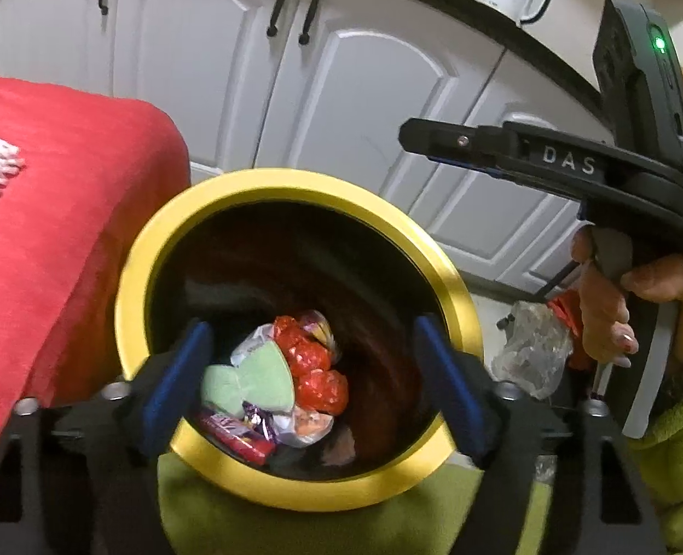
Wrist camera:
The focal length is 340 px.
Let me check the distance from the trash at (287, 385) to point (79, 39). Answer: 836 mm
camera distance: point (77, 292) less than point (216, 387)? Yes or no? Answer: yes
Depth to the trash at (287, 385), please. Answer: 358 mm
Pick the nearer of point (413, 266) and point (257, 289). Answer: point (413, 266)
What distance is point (134, 409) from the camera at? Answer: 69 mm
Roughly how far is point (257, 289) from point (77, 292) in the actual scene? Answer: 247 mm
Where along the depth axis is point (196, 108), counting from the camera? Answer: 612 mm
I'm wondering how far point (134, 409) is from point (216, 387). Answer: 323 mm
